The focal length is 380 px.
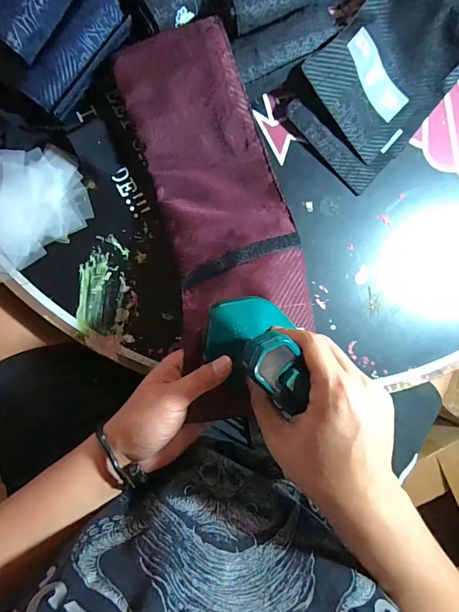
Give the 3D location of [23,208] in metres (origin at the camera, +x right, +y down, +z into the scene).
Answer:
(-0.243, -0.115, 0.445)

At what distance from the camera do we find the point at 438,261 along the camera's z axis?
480 mm

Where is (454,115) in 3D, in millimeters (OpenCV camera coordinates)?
(286, -242, 479)

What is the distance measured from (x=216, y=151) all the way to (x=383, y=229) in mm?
227

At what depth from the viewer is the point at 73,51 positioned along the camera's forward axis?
40.3 cm

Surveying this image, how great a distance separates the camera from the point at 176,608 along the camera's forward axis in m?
0.224

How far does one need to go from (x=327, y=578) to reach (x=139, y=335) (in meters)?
0.306

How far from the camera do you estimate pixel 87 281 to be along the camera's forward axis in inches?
17.79

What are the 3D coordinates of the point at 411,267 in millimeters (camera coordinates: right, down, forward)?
(230, -48, 475)

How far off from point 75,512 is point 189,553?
4.10 inches

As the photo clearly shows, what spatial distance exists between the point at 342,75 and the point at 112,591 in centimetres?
52.8

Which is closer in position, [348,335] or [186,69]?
[186,69]

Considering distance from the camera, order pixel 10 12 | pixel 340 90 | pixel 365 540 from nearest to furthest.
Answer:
pixel 365 540
pixel 10 12
pixel 340 90

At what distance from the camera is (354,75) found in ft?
1.452

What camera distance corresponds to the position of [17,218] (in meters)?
0.444

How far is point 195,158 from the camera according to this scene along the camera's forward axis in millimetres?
432

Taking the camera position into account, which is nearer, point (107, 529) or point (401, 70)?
point (107, 529)

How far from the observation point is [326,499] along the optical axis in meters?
0.265

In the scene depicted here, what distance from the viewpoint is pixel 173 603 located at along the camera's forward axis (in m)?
0.225

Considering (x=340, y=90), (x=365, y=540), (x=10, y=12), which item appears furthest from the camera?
(x=340, y=90)

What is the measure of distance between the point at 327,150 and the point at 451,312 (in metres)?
0.257

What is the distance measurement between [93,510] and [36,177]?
0.368m

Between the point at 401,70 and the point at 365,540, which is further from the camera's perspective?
the point at 401,70
